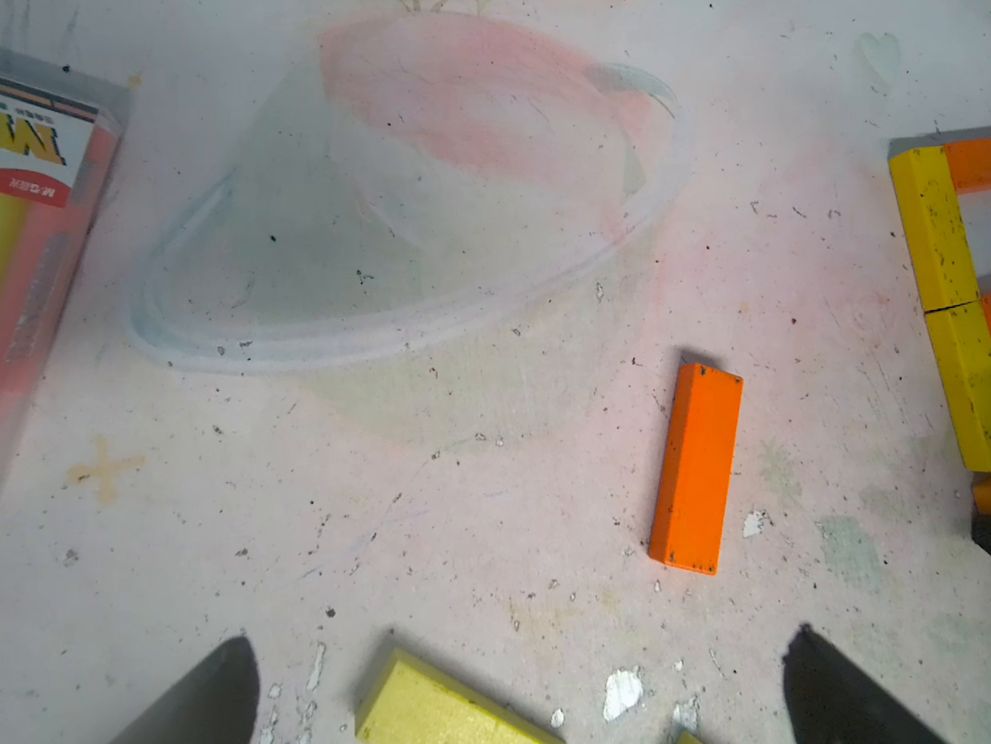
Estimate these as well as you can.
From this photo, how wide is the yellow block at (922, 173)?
Maybe 3.3 centimeters.
